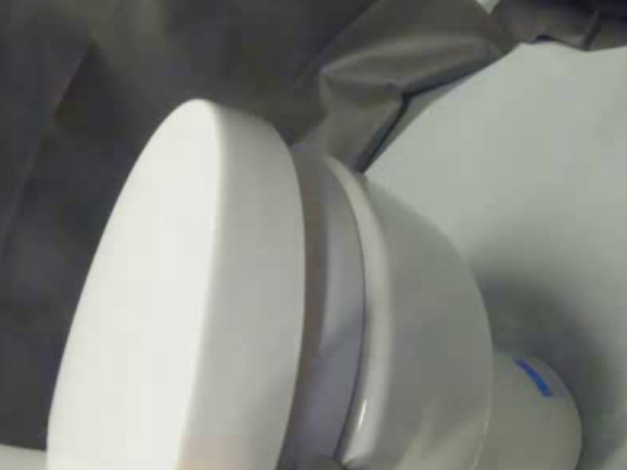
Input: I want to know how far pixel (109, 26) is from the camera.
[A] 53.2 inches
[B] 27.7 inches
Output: [B]
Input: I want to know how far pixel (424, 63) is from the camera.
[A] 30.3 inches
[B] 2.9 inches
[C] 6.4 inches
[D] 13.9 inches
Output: [A]
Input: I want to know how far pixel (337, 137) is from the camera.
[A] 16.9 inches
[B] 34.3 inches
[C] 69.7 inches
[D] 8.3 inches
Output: [B]
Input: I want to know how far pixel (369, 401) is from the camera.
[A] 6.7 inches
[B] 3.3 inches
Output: [A]
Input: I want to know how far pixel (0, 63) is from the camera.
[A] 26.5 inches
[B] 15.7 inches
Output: [A]
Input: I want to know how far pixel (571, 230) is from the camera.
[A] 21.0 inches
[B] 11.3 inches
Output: [A]
